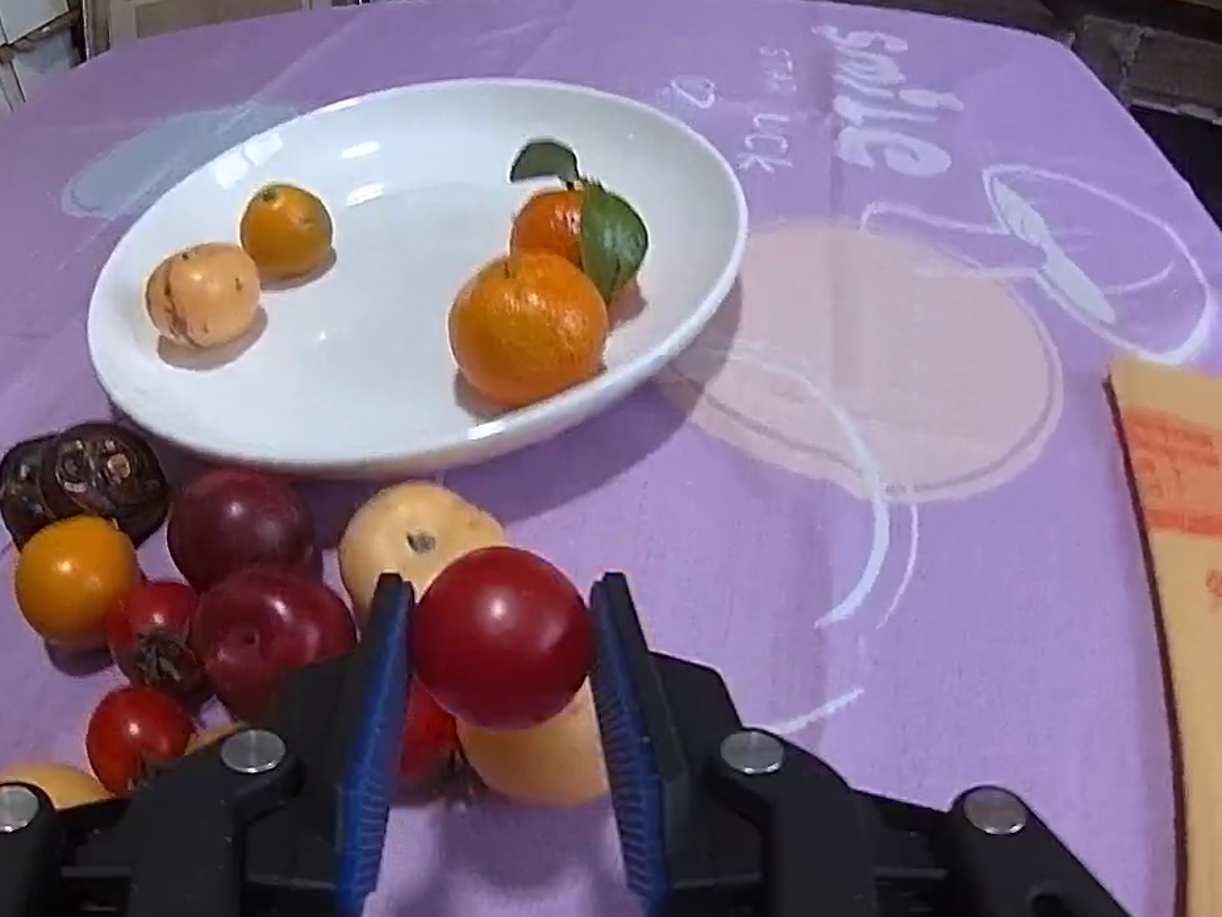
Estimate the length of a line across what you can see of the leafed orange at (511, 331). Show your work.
Real span ≈ 4.7 cm
Opposite edges: (453, 356), (599, 295)
Span in pixels = √((599 - 453)² + (356 - 295)²) = 158 px
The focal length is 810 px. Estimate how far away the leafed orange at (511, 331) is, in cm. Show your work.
Distance from the camera = focal length · real span / span in pixels = 810 · 4.7 / 158 = 24.1 cm
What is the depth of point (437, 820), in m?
0.172
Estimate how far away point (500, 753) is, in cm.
15.1
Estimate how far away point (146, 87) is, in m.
0.603
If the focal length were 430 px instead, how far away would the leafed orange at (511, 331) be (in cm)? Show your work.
Distance from the camera = focal length · real span / span in pixels = 430 · 4.7 / 158 = 12.8 cm
